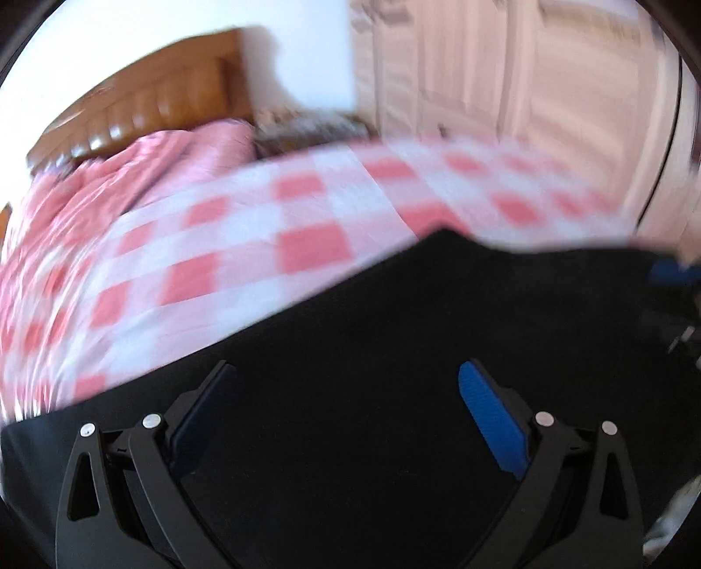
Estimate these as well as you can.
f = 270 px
Camera-to-bed at column 246, row 228 range? Measure in centimetres. Roughly is fine. 24 centimeters
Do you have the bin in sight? No
For the log: distance between the spot at column 289, row 505 and the spot at column 310, row 401? Measure in centimetres. Roughly is fine. 6 centimeters
i need the depth for the spot at column 271, row 137
Measure in centimetres. Roughly is fine. 110 centimeters
